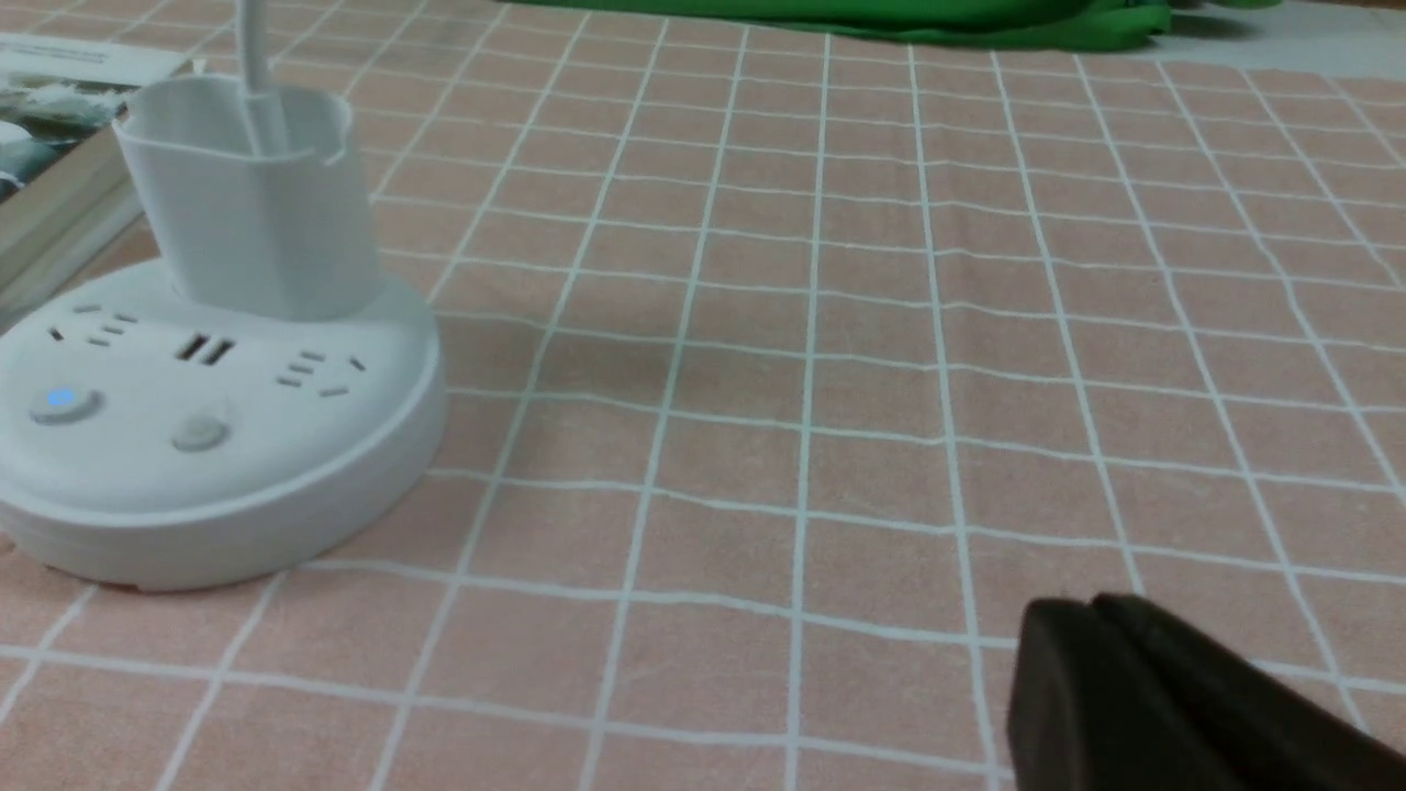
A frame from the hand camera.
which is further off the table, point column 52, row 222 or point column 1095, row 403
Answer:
point column 52, row 222
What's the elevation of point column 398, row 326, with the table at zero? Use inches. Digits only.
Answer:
1.2
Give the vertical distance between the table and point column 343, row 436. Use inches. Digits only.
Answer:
1.1
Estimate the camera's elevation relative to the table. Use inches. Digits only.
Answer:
8.9
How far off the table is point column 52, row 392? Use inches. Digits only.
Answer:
1.3
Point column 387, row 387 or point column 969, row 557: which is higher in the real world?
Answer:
point column 387, row 387
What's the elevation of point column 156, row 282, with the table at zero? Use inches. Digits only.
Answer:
1.3
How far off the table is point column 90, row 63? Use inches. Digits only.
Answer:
1.7
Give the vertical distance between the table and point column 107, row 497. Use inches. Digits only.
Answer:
1.2
